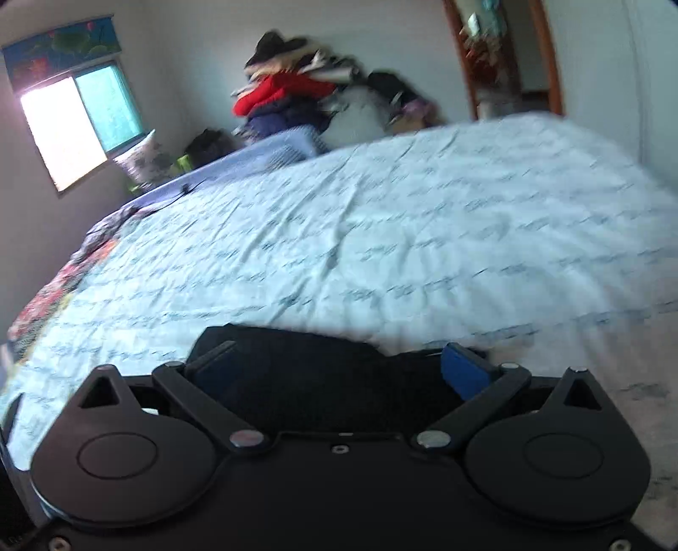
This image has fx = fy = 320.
foreground pick, the pants seen at x=305, y=382 vs the point at x=275, y=254: the pants seen at x=305, y=382
Distance (the point at x=555, y=109, the pants seen at x=305, y=382): 162 cm
depth reading for the point at x=293, y=95: 176 cm
